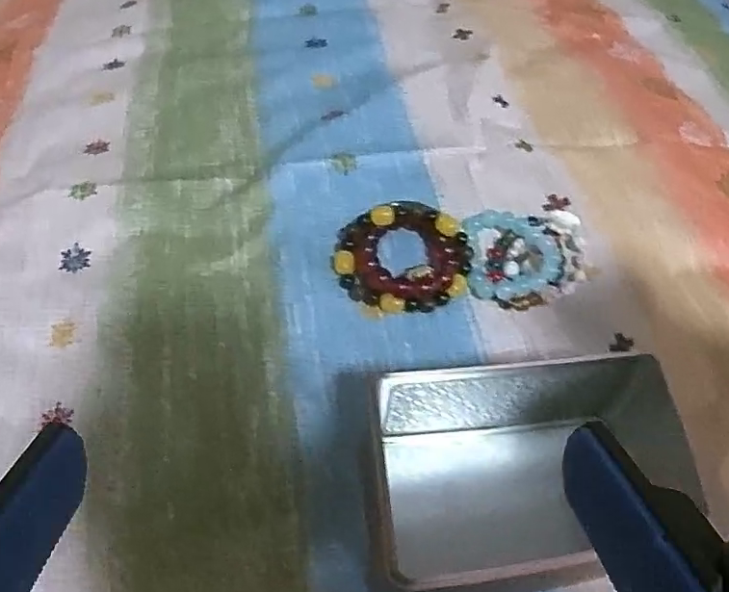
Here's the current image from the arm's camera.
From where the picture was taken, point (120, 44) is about 50.0 centimeters away.
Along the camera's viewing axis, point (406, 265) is 36.9 centimeters out.
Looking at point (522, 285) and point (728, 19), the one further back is point (728, 19).
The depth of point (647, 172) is 43.1 centimeters.
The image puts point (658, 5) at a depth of 62.9 centimeters.
